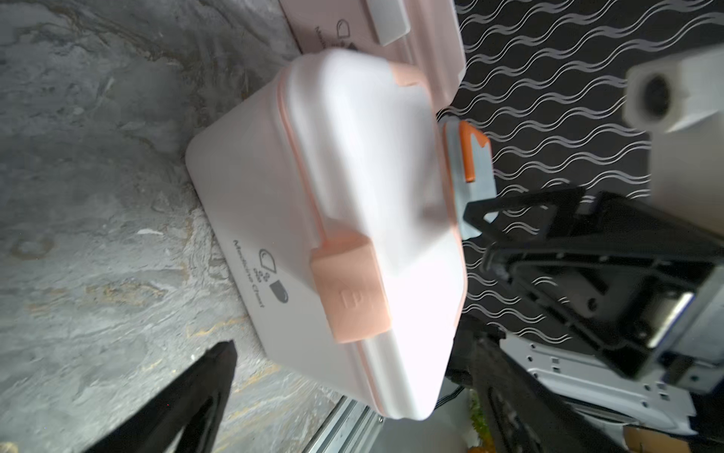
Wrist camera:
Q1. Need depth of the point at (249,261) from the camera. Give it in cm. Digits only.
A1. 19.1

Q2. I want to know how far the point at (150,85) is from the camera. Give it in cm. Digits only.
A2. 18.4

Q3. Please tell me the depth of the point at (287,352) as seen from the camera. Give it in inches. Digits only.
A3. 8.3

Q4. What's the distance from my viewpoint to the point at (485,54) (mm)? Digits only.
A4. 574

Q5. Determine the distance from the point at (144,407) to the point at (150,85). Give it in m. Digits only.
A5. 0.204

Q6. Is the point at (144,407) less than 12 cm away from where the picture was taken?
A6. Yes

